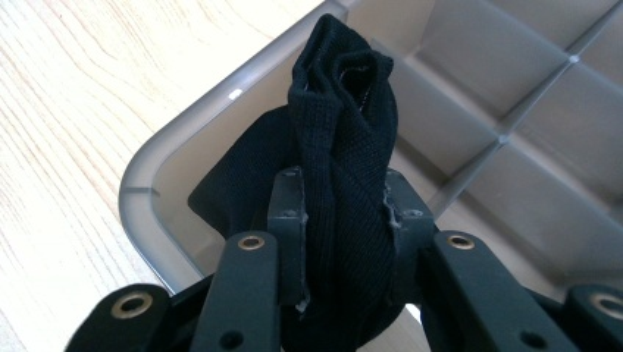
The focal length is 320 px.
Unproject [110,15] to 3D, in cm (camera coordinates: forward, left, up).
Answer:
(21.6, 13.7, 11.0)

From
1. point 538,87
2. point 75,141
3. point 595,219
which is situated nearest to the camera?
point 595,219

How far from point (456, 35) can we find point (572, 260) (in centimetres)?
13.2

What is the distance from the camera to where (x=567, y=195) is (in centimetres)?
13.1

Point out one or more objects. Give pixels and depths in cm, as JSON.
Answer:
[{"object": "bunched black knit sock", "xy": [346, 116], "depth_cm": 8.3}]

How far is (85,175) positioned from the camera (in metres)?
0.18

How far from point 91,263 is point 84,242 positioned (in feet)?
0.04

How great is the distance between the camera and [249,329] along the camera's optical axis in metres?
0.05

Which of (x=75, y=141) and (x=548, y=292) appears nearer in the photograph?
(x=548, y=292)

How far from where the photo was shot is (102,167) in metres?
0.18

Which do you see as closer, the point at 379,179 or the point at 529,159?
the point at 379,179

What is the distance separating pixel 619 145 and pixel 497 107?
0.06 meters

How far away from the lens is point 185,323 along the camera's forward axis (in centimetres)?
6.2

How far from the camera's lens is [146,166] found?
9.5 cm

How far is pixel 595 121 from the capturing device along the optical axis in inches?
6.24

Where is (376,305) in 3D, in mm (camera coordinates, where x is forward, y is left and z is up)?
(77, -16, -32)

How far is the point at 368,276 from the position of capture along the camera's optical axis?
0.245ft

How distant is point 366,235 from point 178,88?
170 mm
